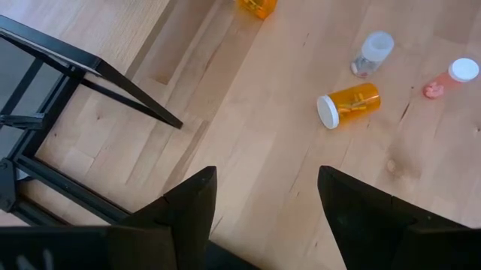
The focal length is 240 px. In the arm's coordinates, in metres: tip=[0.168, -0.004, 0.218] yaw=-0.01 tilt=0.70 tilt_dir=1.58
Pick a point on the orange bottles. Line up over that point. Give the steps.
Orange bottles: at (347, 103)
Going straight down, the gripper lands at: (253, 212)
Error right in the picture ≈ 0.118 m
Error up in the picture ≈ 0.124 m
Picture right, in the arm's axes = (cos(yaw), sin(yaw)) = (cos(-0.01), sin(-0.01)) = (1.000, -0.010)
Picture up, in the arm's axes = (-sin(yaw), cos(yaw)) = (0.010, 1.000)
Move = error right × picture right + error up × picture up = 0.118 × (1.000, -0.010) + 0.124 × (0.010, 1.000) = (0.119, 0.123) m
New position = tip + move = (0.168, -0.004) + (0.119, 0.123) = (0.287, 0.119) m
Distance to move = √(0.119² + 0.123²) = 0.171 m
Lined up before moving (within 0.02 m)? 0.171 ≥ 0.02, so no
